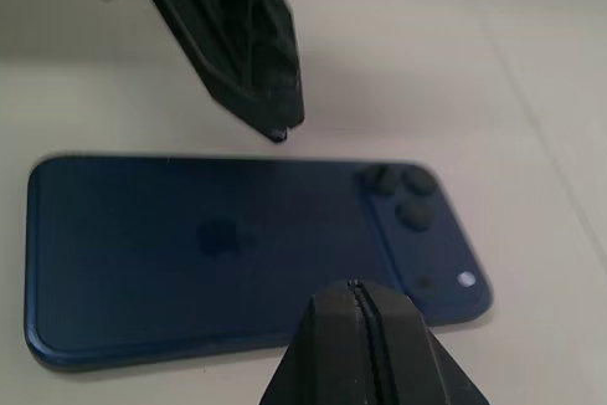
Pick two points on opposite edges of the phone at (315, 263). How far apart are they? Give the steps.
Real size: about 16.3 cm
Endpoints: (26, 263), (477, 263)
Size in pixels = 477 - 26 = 451 px
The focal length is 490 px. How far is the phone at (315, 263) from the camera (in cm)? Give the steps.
Depth = focal length * real size / size in pixels = 490 * 16.3 / 451 = 17.7 cm
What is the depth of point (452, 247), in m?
0.201
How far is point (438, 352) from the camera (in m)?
0.072
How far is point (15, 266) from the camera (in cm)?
14.9
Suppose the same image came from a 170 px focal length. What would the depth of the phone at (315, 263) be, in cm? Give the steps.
Depth = focal length * real size / size in pixels = 170 * 16.3 / 451 = 6.1 cm
